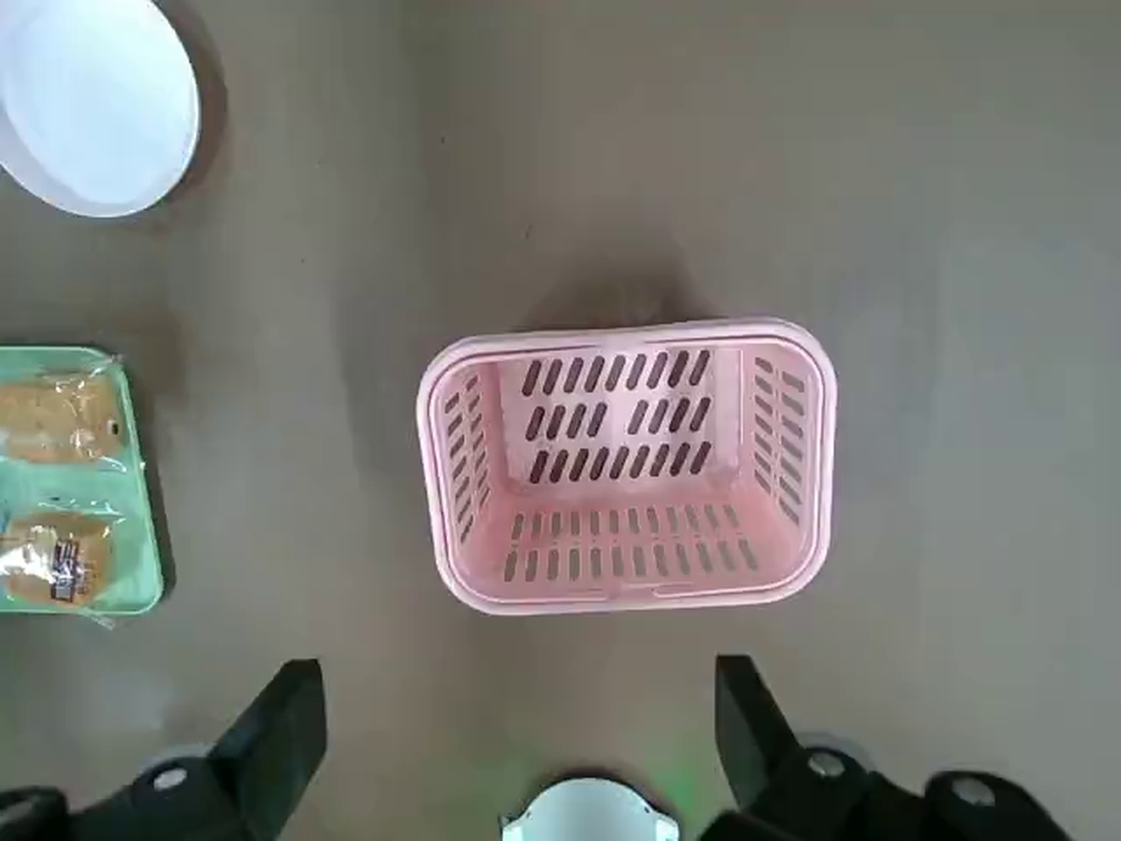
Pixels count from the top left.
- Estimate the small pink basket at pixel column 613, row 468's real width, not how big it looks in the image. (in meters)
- approximately 0.273m
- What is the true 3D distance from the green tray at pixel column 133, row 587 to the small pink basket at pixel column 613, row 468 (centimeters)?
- approximately 48.9cm
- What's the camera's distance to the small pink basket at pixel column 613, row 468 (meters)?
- approximately 0.614m
